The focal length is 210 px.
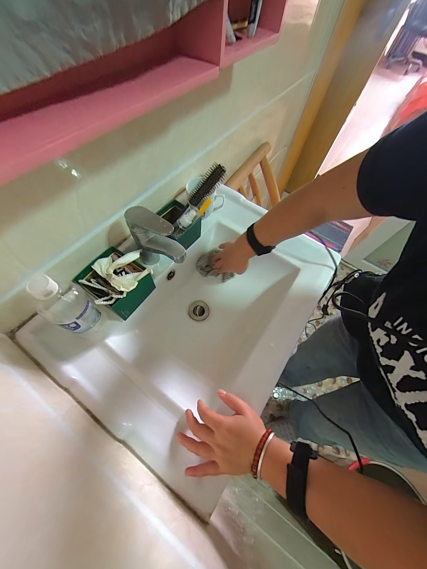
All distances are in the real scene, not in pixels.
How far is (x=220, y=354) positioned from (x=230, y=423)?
0.699ft

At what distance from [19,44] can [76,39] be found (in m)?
0.04

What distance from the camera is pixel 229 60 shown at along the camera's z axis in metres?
0.32

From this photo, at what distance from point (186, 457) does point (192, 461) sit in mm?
11

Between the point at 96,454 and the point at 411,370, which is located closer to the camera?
the point at 411,370

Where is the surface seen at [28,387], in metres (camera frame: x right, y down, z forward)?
(-0.254, 0.141, 0.282)

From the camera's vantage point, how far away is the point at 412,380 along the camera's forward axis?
19.7 cm

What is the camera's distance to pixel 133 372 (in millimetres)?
400

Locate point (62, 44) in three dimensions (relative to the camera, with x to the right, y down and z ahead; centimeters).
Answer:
(-13.5, -21.5, 18.4)

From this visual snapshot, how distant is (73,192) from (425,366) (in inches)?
19.95

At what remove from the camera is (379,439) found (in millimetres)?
445

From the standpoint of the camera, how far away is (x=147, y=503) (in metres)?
0.25

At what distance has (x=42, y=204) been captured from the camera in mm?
313

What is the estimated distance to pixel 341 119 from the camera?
139.0cm

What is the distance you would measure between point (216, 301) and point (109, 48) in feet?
1.71

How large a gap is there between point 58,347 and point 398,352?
20.06 inches

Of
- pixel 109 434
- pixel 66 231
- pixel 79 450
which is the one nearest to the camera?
pixel 79 450

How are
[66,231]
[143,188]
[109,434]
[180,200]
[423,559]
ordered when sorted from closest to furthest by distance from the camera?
[423,559], [109,434], [66,231], [143,188], [180,200]

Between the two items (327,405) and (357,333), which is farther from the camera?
(327,405)

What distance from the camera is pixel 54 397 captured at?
31.1cm

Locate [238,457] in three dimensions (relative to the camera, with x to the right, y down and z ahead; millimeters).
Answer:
(37, 257, 306)

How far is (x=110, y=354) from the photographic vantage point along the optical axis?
0.41 m

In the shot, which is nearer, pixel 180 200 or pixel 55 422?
pixel 55 422
